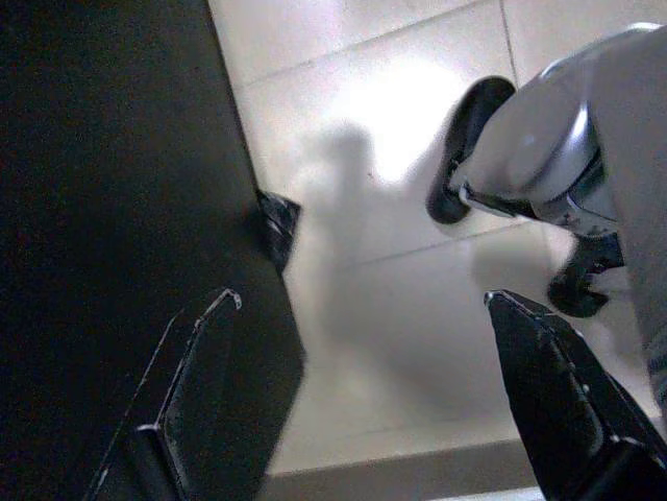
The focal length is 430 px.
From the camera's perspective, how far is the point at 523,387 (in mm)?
89

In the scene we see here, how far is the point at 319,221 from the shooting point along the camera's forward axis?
0.613 metres

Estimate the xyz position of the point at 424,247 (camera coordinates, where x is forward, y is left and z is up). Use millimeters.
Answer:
(607, -125, 2)

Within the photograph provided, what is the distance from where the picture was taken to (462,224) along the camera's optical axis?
59.5 cm

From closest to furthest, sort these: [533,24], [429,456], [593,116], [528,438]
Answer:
[528,438]
[593,116]
[533,24]
[429,456]

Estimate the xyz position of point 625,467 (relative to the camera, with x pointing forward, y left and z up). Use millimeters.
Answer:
(64, -44, -33)

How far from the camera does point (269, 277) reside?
23.30 inches

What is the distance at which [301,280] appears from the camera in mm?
632

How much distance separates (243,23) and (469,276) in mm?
466

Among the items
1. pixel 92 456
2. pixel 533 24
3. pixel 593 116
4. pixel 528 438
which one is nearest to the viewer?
pixel 92 456

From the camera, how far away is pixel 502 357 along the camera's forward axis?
101 millimetres

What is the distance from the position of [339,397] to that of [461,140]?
0.420 m

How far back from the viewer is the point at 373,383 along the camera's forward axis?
65.7 cm

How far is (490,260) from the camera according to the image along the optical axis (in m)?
0.601

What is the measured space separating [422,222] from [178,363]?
0.546 meters

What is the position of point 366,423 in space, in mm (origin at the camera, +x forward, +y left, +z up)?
(671, -46, -274)

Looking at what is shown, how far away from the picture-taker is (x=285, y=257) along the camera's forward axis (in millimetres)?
620

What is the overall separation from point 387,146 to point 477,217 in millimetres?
160

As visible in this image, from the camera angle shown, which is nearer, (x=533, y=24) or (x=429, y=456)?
(x=533, y=24)

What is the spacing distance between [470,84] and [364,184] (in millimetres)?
187

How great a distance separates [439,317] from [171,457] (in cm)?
58.9

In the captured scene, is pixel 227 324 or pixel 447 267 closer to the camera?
pixel 227 324

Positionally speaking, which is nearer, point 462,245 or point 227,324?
point 227,324
